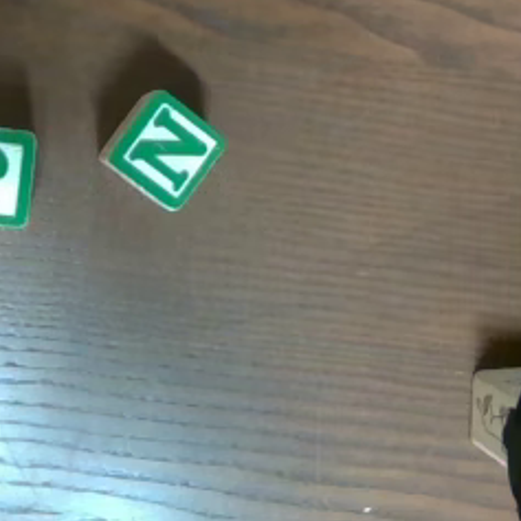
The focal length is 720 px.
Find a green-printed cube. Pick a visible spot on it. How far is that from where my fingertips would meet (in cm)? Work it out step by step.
Where the fingertips would meet: pixel (156, 423), depth ≈ 9.5 cm
Green-printed cube: pixel (165, 148), depth ≈ 22.9 cm
Forward = object depth - fingertip depth = 22.9 - 9.5 = 13.4 cm
Right of the fingertips ≈ 0.2 cm
Down from the fingertips ≈ -4.1 cm
Total distance = √(forward² + right² + down²) = √(13.4² + 0.2² + (-4.1)²) = 14.0 cm
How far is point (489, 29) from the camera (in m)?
0.28
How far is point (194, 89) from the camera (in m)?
0.26
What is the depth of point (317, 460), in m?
0.28
